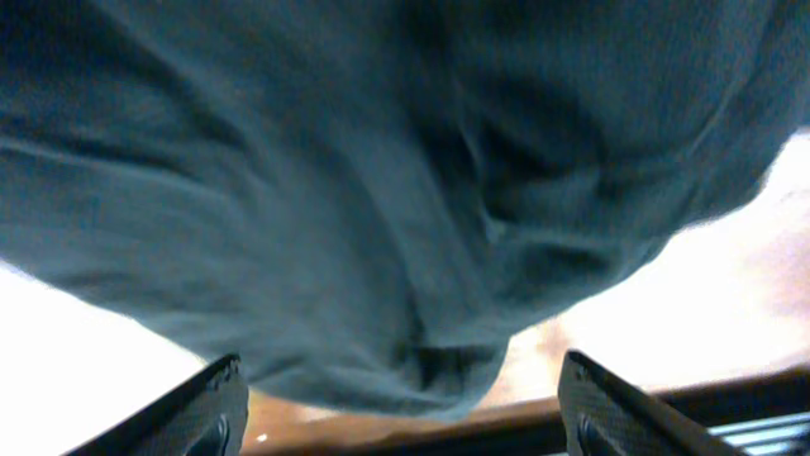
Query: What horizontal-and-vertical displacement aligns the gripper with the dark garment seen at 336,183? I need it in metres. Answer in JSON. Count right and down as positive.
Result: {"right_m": -0.021, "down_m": -0.029}
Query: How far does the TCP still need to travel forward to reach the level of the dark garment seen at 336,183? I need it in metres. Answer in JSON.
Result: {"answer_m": 0.051}
